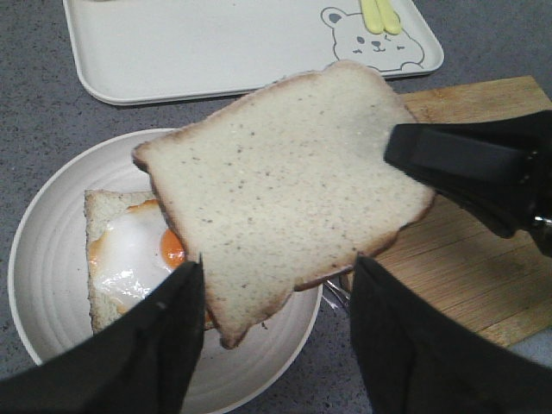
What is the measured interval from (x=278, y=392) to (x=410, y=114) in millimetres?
195

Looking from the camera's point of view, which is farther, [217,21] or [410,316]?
[217,21]

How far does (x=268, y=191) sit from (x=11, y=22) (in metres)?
0.310

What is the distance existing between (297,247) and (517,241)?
0.260 metres

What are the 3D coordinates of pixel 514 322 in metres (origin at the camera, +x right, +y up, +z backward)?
(0.185, -0.105, -0.333)

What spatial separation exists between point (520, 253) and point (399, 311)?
0.336m

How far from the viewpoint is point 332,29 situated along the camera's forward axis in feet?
1.531

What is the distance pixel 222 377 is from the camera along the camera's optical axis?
27.3cm

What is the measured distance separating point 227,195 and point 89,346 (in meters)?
0.135

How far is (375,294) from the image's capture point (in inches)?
3.84

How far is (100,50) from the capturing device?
374 mm

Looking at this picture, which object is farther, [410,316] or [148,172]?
[148,172]

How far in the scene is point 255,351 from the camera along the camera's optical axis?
28.3cm

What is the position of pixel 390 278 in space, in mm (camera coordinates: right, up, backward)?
(28, -22, -103)

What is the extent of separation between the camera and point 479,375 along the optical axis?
0.064 metres

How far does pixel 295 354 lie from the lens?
26.8 cm

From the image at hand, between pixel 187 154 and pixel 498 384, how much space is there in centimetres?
17.3

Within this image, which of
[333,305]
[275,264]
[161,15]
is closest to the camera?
[275,264]

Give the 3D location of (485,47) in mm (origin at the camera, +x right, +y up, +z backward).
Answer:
(258, 174, -527)

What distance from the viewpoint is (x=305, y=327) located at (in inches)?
11.10

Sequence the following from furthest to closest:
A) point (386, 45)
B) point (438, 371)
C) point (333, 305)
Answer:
1. point (386, 45)
2. point (333, 305)
3. point (438, 371)

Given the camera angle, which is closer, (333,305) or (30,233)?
(30,233)

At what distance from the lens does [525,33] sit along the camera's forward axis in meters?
0.565
